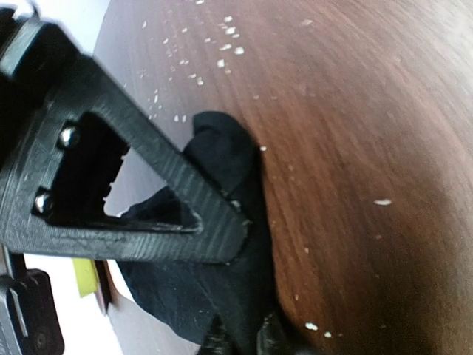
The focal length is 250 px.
In the pointing direction, the distance still to close between the jaws and the black fabric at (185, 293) is 2.6 cm.
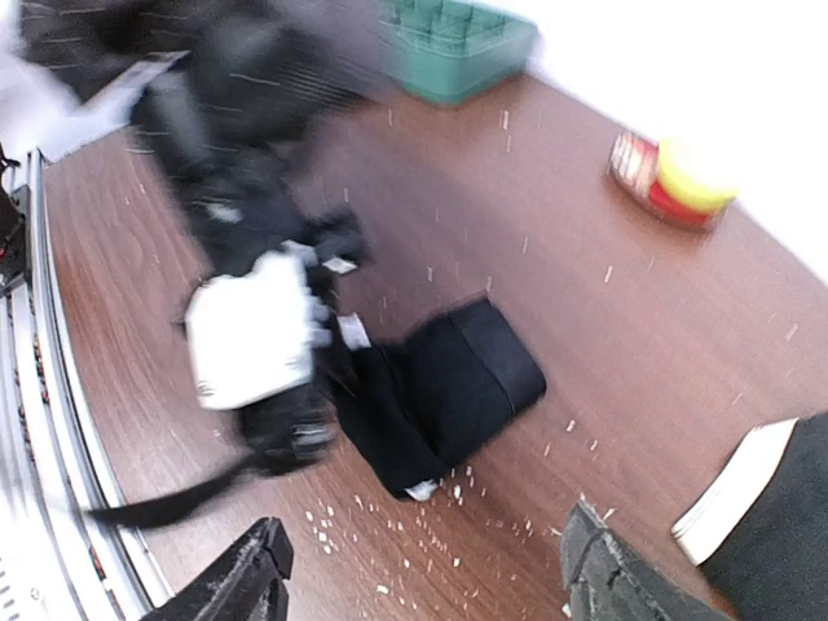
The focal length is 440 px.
In the pointing direction, the distance still to close between the jaws and the black fabric at (435, 393) is 16.3 cm.
